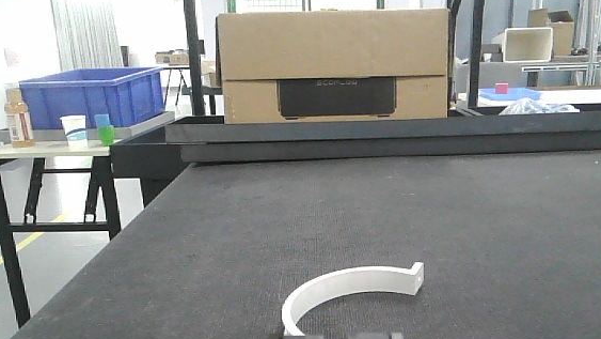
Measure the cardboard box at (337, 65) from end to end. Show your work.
Physical span ≈ 45.7 cm
Edge pixels: (221, 68), (446, 63)
Span in the image = √((446 − 221)² + (68 − 63)²) = 225 px
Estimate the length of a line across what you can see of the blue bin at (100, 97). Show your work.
Physical span ≈ 44.7 cm
Edge pixels: (25, 100), (162, 95)
Span in the image = √((162 − 25)² + (100 − 95)²) = 137 px
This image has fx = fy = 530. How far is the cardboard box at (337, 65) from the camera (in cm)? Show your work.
Depth = focal length × physical span ÷ span in the image = 530 × 45.7 ÷ 225 = 107.6 cm
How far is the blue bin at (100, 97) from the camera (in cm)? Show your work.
Depth = focal length × physical span ÷ span in the image = 530 × 44.7 ÷ 137 = 172.9 cm
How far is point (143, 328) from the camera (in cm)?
46.9
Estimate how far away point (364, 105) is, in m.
1.098
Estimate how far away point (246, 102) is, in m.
1.093
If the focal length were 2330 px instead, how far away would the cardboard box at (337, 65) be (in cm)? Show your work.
Depth = focal length × physical span ÷ span in the image = 2330 × 45.7 ÷ 225 = 473.2 cm
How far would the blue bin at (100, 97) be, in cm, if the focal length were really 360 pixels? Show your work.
Depth = focal length × physical span ÷ span in the image = 360 × 44.7 ÷ 137 = 117.5 cm
